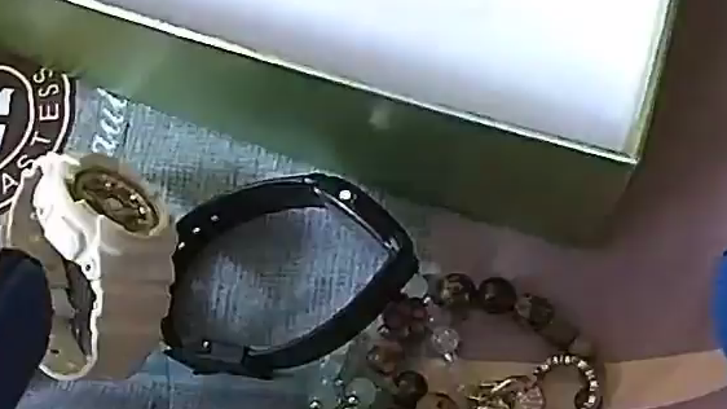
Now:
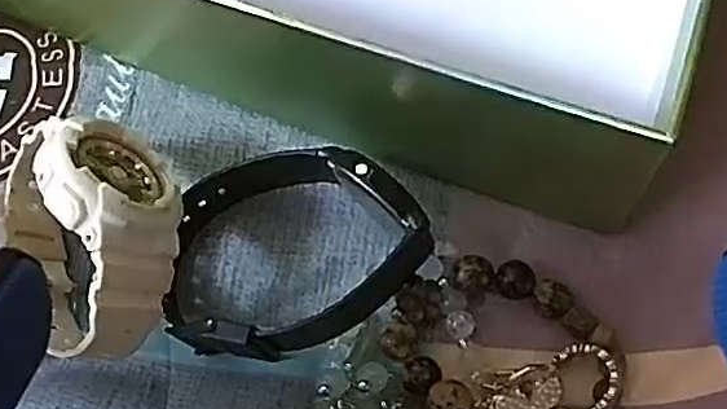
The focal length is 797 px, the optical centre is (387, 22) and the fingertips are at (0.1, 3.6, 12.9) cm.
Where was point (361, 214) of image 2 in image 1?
[348, 236]
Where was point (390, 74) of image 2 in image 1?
[367, 105]
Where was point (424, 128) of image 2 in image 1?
[404, 155]
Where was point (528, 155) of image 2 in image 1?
[503, 177]
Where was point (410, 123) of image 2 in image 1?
[390, 150]
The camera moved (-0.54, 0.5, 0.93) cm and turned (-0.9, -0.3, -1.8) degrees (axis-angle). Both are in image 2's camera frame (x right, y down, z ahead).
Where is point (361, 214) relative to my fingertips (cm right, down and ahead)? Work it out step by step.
In image 1: (348, 236)
Lens distortion: too large to triangulate
Depth ≈ 22.8 cm
Right of the camera = (x - centre x) × depth / focal length = (361 - 387) × 22.8 / 797 = -0.7 cm
Down from the camera = (y - centre y) × depth / focal length = (214 - 22) × 22.8 / 797 = 5.5 cm
Offset = (right, down, depth) - fingertips = (-0.7, 5.5, 22.8) - (0.1, 3.6, 12.9) = (-0.8, 1.9, 9.9) cm
Between the fingers? no
